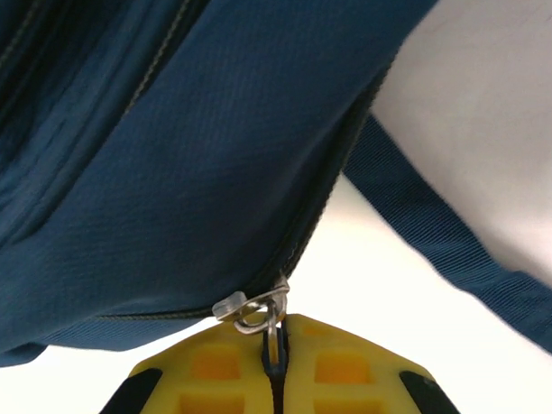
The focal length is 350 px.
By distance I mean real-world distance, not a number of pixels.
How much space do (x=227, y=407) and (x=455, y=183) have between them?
0.423ft

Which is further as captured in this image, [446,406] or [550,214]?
[550,214]

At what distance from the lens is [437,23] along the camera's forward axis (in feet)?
0.46

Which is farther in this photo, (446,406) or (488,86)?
(488,86)

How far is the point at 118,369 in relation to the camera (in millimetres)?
203

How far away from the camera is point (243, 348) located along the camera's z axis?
2.84 inches

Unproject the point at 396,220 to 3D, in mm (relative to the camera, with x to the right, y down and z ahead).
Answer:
(52, 6, 152)

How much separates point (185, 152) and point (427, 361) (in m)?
0.16

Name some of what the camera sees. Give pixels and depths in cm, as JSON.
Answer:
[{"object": "backpack", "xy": [196, 151], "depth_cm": 5.7}, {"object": "blue strap", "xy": [439, 241], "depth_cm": 14.9}]

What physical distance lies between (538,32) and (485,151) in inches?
1.86

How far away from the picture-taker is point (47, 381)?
0.22 m

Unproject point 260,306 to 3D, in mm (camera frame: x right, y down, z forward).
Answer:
(-3, 21, 76)

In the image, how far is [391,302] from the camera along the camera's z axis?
16.1cm

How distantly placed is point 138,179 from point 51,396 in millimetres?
236

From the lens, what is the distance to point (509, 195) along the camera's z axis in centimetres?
14.4

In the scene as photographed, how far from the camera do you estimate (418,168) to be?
15.0cm

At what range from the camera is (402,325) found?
0.16 meters
